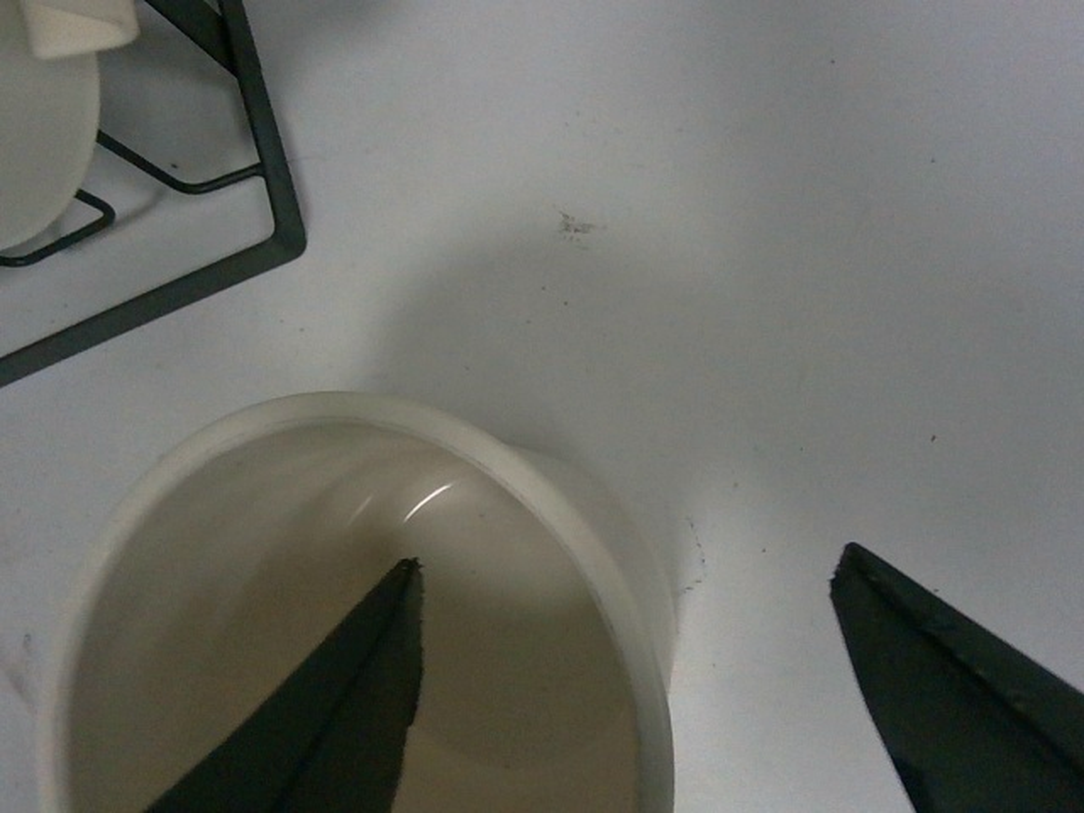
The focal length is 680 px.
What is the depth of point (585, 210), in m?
0.181
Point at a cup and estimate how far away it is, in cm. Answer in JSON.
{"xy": [222, 561], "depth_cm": 12.5}
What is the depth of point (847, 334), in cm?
16.4
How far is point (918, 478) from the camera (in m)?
0.157
